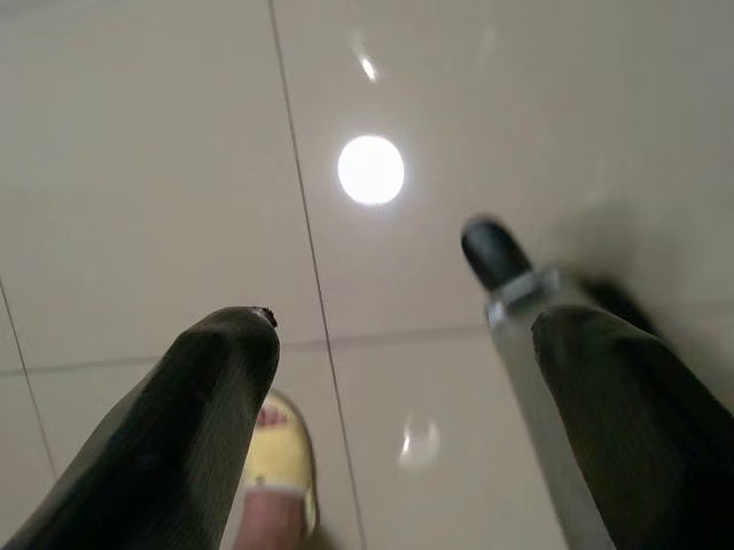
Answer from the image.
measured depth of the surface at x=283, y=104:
26 inches
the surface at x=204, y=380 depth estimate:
3 inches
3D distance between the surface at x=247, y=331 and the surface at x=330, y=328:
24 inches
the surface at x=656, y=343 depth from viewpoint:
3 inches
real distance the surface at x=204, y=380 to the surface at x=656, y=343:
3 inches
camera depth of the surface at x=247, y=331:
3 inches
